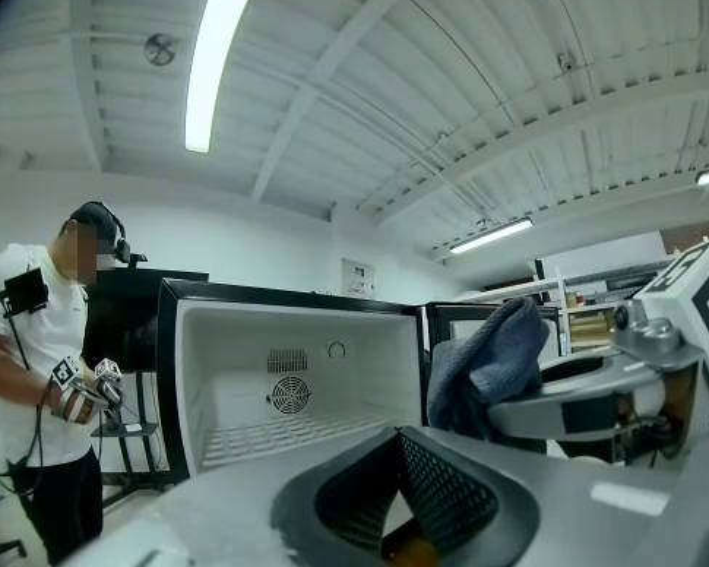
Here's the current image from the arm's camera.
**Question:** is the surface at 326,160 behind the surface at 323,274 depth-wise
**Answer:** No

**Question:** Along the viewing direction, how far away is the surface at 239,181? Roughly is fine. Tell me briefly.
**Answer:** Maybe 2.3 metres.

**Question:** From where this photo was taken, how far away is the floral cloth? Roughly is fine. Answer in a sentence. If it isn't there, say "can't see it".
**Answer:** can't see it

